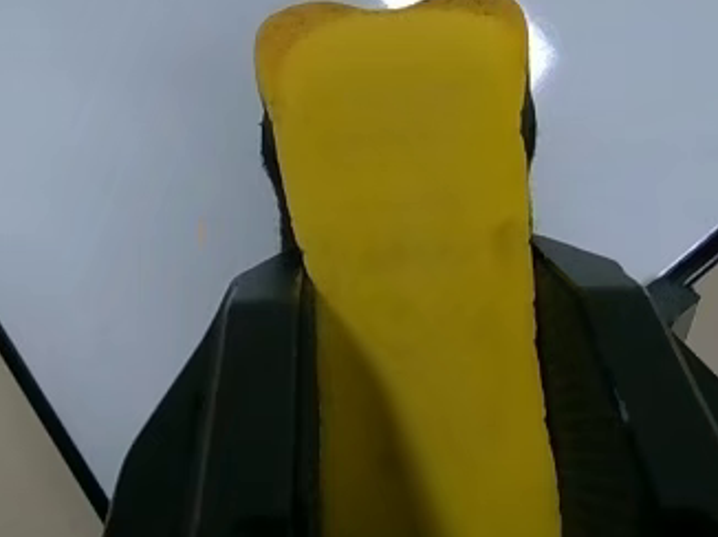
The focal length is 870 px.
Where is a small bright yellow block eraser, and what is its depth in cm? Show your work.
Location: (395, 108)
Opposite edges: (315, 301), (532, 286)
Span in the image = √((532 - 315)² + (301 - 286)²) = 218 px
Actual span ≈ 2.2 cm
Depth = focal length · actual span / span in the image = 870 · 2.2 / 218 = 8.8 cm
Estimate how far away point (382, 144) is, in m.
0.091
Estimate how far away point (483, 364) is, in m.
0.085
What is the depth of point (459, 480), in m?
0.081
